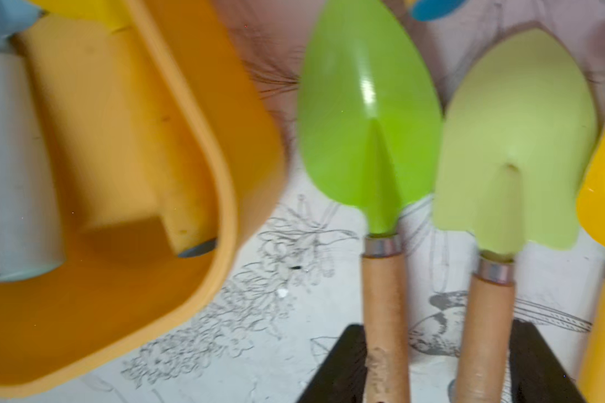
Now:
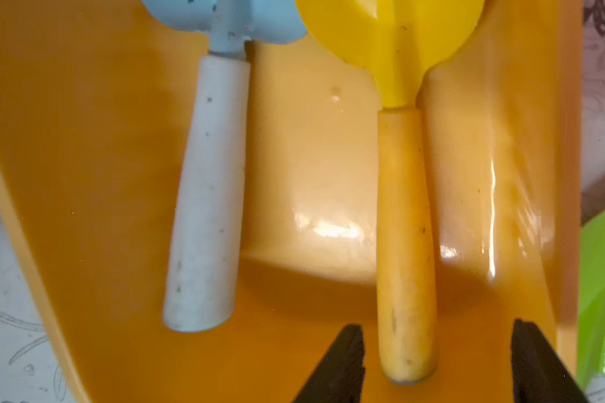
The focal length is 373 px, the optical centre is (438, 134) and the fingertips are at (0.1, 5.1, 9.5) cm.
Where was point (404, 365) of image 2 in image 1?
[179, 236]
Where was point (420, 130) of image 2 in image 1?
[143, 42]
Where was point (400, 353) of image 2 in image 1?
[173, 226]
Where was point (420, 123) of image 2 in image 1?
[141, 38]
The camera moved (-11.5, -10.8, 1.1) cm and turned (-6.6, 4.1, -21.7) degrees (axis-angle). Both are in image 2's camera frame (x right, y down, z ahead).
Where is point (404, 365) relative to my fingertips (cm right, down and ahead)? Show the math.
Match in image 1: (179, 236)
Lens distortion: small
Without the rotation = (179, 236) rotated by (6.6, -4.1, 21.7) degrees = (128, 85)
Shift in y = 85 - 365 = -280 px
Pixels from centre = 85 - 134 = -49 px
Depth = (focal length * move down - pixels from centre * move ahead) / shift = (373 * (-10.8) - (-49) * 1.1) / (-280) = (-4028.4 - (-53.9)) / (-280) = -3974.5 / (-280) = 14.2 cm
Right of the camera ~ -1.3 cm
Down from the camera ~ 8.2 cm
Offset = (right, down, depth) - fingertips = (-1.3, 8.2, 14.2) - (0.1, 5.1, 9.5) = (-1.4, 3.1, 4.7) cm
Between the fingers? no
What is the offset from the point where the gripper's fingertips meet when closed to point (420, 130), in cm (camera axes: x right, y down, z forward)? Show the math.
Match in image 1: (143, 42)
Lens distortion: small
Without the rotation = (143, 42) rotated by (6.6, -4.1, 21.7) degrees = (151, -133)
Shift in x = 151 - 420 = -269 px
Pixels from centre = 151 - 438 = -287 px
Depth = (focal length * move right - pixels from centre * move ahead) / shift = (373 * (-11.5) - (-287) * 1.1) / (-269) = (-4289.5 - (-315.7)) / (-269) = -3973.8 / (-269) = 14.8 cm
Right of the camera = (x - centre x) * depth / focal length = (420 - 438) * 14.8 / 373 = -0.7 cm
Down from the camera = (y - centre y) * depth / focal length = (130 - 134) * 14.8 / 373 = -0.2 cm
Offset = (right, down, depth) - fingertips = (-0.7, -0.2, 14.8) - (0.1, 5.1, 9.5) = (-0.8, -5.3, 5.3) cm
Between the fingers? no
